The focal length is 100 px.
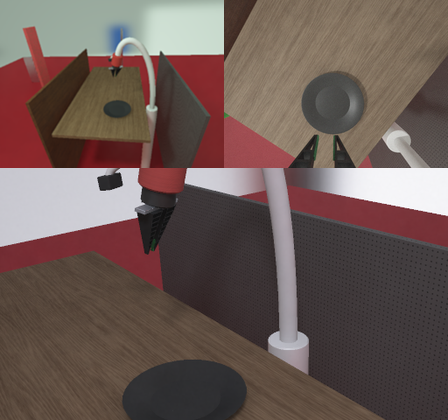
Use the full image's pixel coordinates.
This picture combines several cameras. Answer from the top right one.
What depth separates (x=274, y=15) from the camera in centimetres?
37.5

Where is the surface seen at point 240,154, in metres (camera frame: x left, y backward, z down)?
(1.324, -1.438, 0.983)

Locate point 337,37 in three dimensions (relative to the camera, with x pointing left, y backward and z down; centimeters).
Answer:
(-0.6, -37.5, -16.9)

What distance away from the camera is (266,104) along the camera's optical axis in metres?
0.41

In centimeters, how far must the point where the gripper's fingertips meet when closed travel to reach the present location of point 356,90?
28.2

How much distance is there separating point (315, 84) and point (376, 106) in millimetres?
247

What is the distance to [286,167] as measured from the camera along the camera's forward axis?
1.43 meters

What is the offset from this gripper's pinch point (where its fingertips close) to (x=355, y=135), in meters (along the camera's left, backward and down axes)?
(-0.086, -0.303, 0.149)

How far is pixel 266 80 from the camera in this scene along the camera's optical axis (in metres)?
0.40

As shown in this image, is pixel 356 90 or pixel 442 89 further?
pixel 442 89

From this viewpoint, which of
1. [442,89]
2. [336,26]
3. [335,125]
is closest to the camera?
[336,26]

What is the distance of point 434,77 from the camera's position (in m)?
0.71

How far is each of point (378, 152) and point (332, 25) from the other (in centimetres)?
85.9

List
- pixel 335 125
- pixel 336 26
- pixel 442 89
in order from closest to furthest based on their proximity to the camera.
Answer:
pixel 336 26
pixel 335 125
pixel 442 89

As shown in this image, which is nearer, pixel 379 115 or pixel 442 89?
pixel 379 115

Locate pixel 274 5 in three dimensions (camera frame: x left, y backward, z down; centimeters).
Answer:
(22.0, -37.1, -28.3)

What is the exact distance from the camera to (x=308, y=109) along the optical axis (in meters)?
0.39

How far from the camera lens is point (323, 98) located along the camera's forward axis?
0.40m

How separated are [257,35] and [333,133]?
46.4 centimetres

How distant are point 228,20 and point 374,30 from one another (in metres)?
0.55

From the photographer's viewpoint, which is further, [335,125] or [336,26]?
[335,125]

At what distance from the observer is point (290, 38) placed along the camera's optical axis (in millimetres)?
381

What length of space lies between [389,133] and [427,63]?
293 mm

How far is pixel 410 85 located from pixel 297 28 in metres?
0.47

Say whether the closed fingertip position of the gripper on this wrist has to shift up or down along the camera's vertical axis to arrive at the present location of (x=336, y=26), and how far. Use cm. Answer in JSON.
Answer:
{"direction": "up", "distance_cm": 26.2}

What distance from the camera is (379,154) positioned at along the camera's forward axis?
726 mm

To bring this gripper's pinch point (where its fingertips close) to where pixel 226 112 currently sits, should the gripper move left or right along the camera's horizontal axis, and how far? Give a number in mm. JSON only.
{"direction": "left", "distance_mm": 438}
